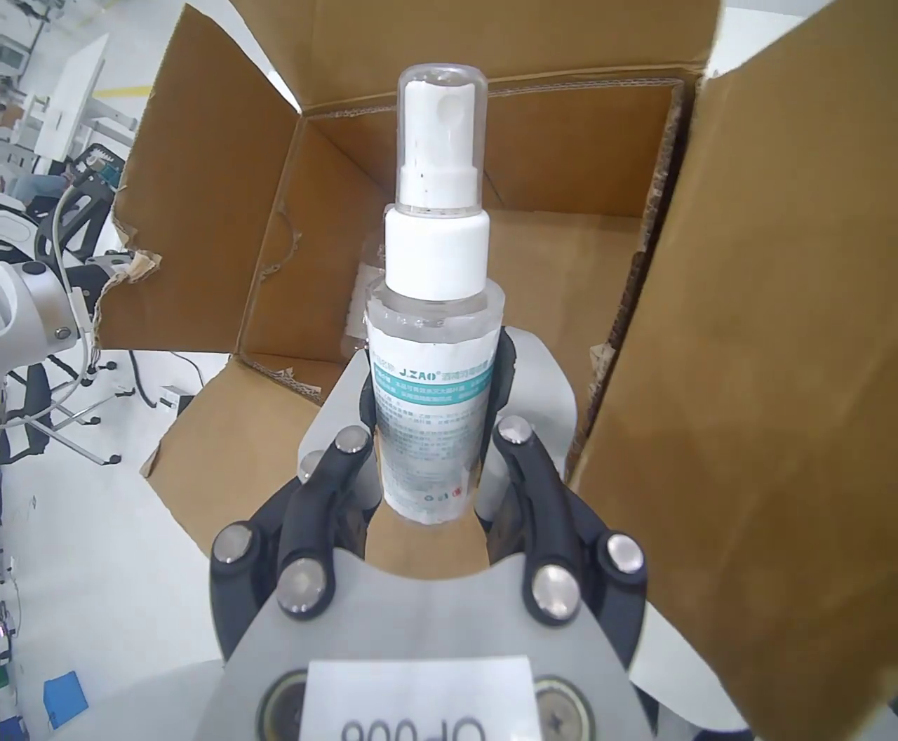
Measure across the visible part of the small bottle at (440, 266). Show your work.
True span ≈ 13.5 cm
Opposite edges: (405, 517), (469, 67)
Span in pixels = √((469 - 405)² + (517 - 67)²) = 455 px
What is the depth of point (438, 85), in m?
0.067
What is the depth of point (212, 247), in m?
0.256
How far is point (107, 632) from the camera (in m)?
1.711
